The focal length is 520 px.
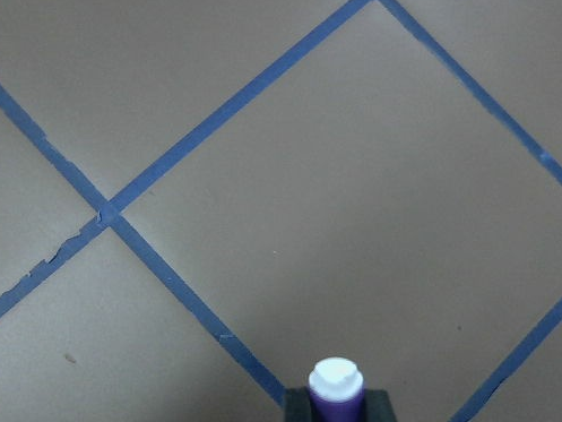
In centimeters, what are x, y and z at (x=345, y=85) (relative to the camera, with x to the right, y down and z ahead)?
(4.4, -8.5, 35.9)

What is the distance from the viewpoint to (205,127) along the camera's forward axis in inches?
13.60

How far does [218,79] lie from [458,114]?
0.541ft

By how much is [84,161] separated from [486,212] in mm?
264

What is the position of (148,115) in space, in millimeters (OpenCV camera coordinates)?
(-85, -61, 344)

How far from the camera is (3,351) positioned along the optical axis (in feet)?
1.011

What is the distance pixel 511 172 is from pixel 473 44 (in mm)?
95

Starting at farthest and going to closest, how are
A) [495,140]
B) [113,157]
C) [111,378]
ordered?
[495,140] > [113,157] > [111,378]

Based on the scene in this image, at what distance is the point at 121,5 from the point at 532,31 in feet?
0.943

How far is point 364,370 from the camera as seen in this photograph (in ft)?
1.055

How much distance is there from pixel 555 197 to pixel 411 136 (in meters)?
0.108

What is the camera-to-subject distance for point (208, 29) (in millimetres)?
359

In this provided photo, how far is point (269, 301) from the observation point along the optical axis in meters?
0.326

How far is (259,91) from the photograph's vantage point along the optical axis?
353 mm

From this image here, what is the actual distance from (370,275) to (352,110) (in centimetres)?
11.2

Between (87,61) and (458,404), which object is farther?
(87,61)

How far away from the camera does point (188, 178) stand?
13.29 inches

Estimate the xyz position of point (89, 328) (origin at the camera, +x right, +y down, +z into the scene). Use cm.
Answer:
(-11.4, 7.1, 31.4)

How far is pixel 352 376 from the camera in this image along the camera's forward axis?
5.75 inches

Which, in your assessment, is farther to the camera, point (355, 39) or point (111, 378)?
point (355, 39)

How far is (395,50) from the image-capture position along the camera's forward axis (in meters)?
0.367

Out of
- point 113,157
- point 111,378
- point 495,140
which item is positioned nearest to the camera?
point 111,378
